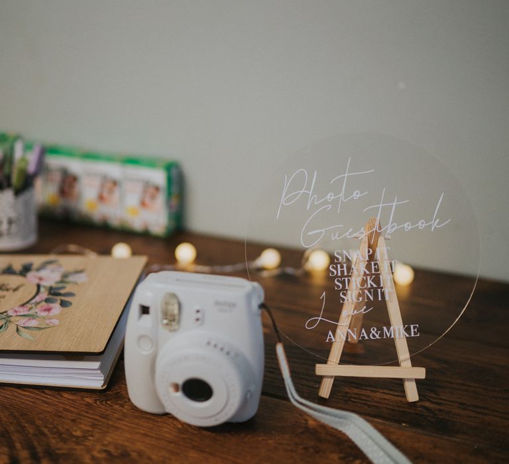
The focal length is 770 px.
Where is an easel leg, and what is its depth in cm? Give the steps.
Location: (395, 319)
Opposite edges: (380, 237), (413, 400)
Span in the image = √((413 − 380)² + (400 − 237)²) = 166 px
Real span ≈ 14.2 cm
Depth = focal length × real span ÷ span in the image = 770 × 14.2 ÷ 166 = 65.9 cm
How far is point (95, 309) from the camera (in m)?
0.704
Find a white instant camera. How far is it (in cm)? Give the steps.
Location: (196, 347)
Opposite edges: (181, 272), (211, 425)
Span in the image = √((211 − 181)² + (425 − 272)²) = 156 px
Real span ≈ 12.1 cm
Depth = focal length × real span ÷ span in the image = 770 × 12.1 ÷ 156 = 59.7 cm
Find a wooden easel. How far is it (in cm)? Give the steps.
Location: (356, 322)
Opposite edges: (369, 376), (372, 219)
Span in the image = √((372 − 369)² + (376 − 219)²) = 157 px
Real span ≈ 13.4 cm
Depth = focal length × real span ÷ span in the image = 770 × 13.4 ÷ 157 = 65.7 cm
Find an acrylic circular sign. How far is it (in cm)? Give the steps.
Location: (365, 247)
Opposite edges: (291, 156), (437, 339)
Span in the image = √((437 − 291)² + (339 − 156)²) = 234 px
Real span ≈ 20.0 cm
Depth = focal length × real span ÷ span in the image = 770 × 20.0 ÷ 234 = 65.8 cm
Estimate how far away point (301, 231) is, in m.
0.663
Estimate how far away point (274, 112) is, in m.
0.874
